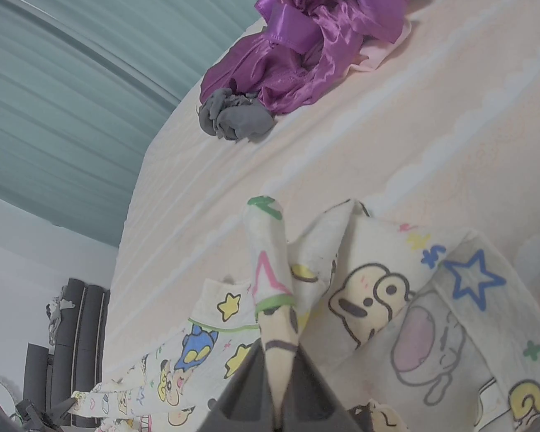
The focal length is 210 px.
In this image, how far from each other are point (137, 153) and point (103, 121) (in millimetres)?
353

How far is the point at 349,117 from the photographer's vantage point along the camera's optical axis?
16.5 cm

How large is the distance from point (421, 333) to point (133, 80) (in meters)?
1.67

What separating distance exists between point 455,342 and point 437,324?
1.2cm

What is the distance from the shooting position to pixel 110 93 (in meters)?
1.10

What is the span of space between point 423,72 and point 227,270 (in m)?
0.24

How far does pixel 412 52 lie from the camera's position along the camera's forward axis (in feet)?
0.48

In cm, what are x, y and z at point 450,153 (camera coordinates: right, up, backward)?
(10.4, 3.7, -10.0)

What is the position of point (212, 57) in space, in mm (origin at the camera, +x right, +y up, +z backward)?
(-366, 1014, -1175)

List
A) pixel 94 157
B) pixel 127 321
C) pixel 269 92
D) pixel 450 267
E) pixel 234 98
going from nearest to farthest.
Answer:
pixel 450 267
pixel 269 92
pixel 234 98
pixel 127 321
pixel 94 157

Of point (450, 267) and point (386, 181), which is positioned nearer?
point (450, 267)

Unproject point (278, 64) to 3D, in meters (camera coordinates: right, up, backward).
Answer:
(0.010, 0.182, -0.228)

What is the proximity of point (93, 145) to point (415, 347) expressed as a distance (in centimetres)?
193.1

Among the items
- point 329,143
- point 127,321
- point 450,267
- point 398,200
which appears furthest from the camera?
point 127,321

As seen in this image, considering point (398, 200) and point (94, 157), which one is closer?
point (398, 200)

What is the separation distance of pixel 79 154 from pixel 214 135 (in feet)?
5.58

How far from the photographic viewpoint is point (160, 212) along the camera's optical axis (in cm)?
40.0

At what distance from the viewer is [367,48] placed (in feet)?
0.53

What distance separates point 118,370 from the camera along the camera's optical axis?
0.29 m

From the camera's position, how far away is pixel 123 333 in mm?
324

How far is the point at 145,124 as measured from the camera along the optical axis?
134.2 cm

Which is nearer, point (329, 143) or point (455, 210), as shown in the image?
point (455, 210)

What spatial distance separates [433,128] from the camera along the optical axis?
0.368ft
